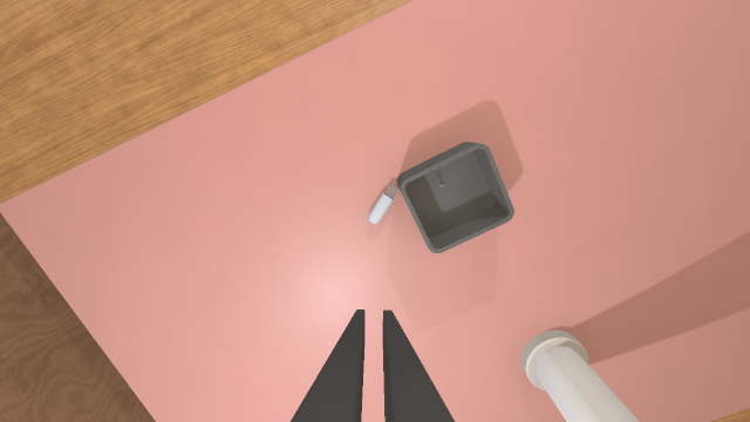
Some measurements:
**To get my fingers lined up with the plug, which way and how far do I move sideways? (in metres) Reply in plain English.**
Around 0.009 meters to the right.

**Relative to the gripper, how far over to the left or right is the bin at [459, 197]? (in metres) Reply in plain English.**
Best guess: 0.109 meters to the right.

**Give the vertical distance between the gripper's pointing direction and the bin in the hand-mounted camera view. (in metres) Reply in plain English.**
0.004 meters up relative to the gripper axis.

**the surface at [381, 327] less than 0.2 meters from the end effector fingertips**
no

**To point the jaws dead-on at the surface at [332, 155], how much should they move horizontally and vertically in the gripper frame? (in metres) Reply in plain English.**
Translate 0.054 meters to the left and 0.058 meters up.

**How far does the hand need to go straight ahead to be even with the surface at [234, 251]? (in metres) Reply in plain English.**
About 0.292 meters along the axis.

